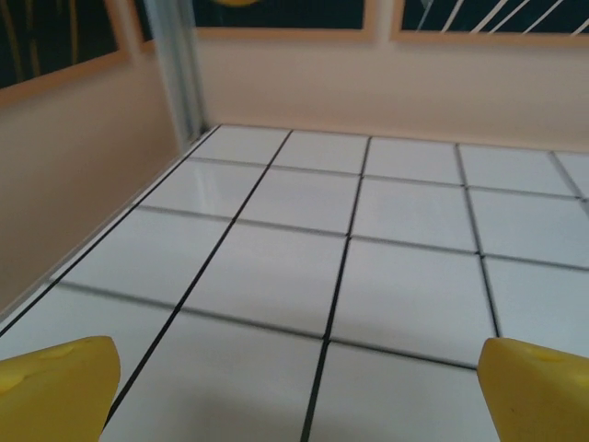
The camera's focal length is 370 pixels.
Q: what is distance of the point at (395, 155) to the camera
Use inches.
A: 16.0 in
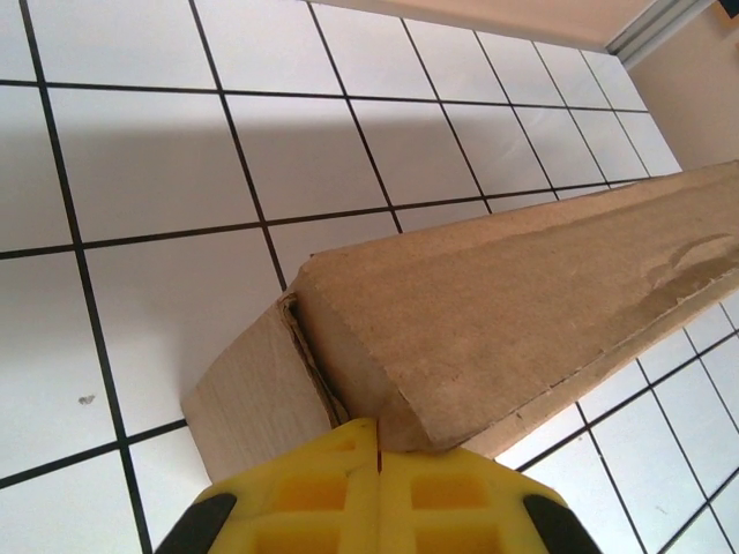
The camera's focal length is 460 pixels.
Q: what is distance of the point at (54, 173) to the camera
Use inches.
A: 9.3 in
